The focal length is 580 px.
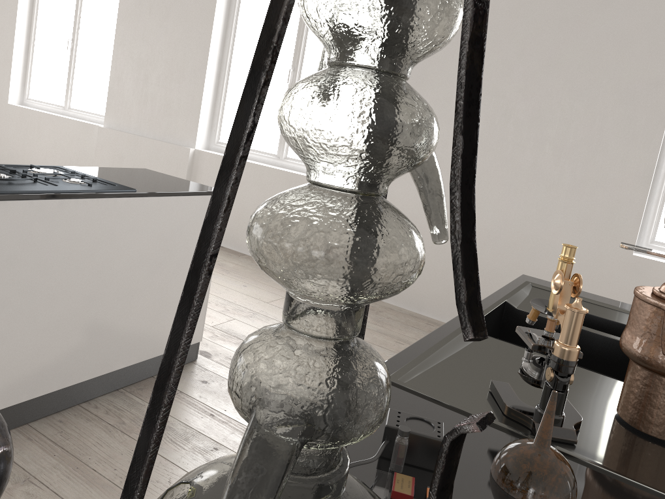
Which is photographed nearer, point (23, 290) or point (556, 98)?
point (23, 290)

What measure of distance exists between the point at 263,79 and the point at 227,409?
97.7 inches

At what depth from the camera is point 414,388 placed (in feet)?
3.32

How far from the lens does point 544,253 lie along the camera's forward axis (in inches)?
157

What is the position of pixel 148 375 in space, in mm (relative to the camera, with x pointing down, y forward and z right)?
(582, 2729, -853)

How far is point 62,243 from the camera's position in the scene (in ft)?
6.97

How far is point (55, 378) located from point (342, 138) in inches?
91.5

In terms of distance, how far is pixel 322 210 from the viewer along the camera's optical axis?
0.30m

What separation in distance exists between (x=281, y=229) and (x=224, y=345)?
10.00ft

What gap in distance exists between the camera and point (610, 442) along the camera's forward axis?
3.16ft

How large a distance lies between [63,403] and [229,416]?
663 millimetres

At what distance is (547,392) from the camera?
0.95 m

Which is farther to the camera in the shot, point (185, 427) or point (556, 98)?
point (556, 98)

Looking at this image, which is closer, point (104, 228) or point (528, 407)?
point (528, 407)

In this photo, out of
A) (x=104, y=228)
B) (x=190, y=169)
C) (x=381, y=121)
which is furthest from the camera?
(x=190, y=169)

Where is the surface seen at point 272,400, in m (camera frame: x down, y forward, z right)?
(0.08, 0.32, -0.03)

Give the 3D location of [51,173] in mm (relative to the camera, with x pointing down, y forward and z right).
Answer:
(-317, 2390, -1174)

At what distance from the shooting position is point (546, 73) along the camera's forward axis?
384 centimetres

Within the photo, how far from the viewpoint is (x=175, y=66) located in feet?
18.1

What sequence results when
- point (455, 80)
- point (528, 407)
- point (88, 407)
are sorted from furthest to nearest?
point (455, 80)
point (88, 407)
point (528, 407)

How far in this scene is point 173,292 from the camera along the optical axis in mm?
2708

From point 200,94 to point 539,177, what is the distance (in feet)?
10.5

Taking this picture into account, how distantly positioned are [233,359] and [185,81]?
5.56 meters
